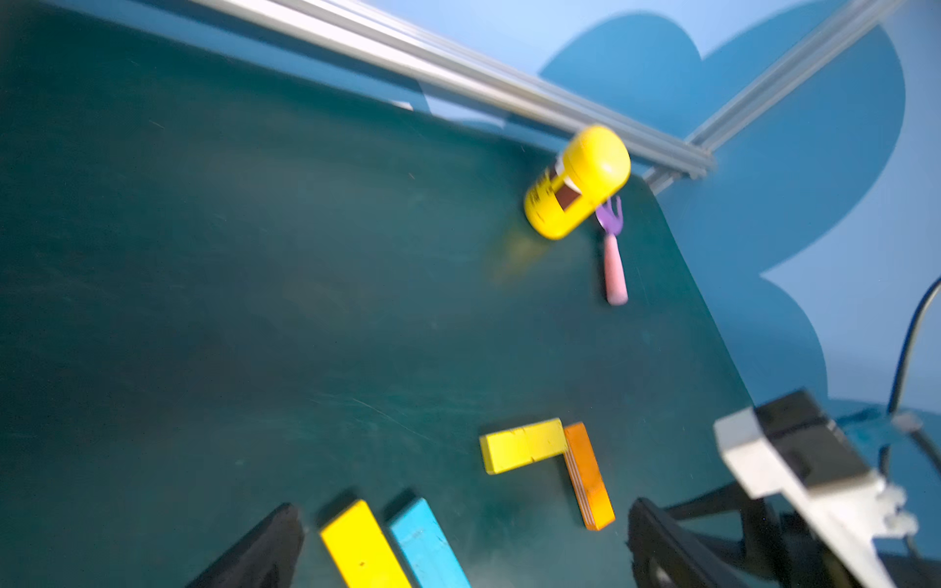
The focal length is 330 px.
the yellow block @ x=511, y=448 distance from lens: 28 centimetres
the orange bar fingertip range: 25 centimetres
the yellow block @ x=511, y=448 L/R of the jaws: right
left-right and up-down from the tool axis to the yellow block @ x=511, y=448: 4 centimetres right; 14 centimetres down
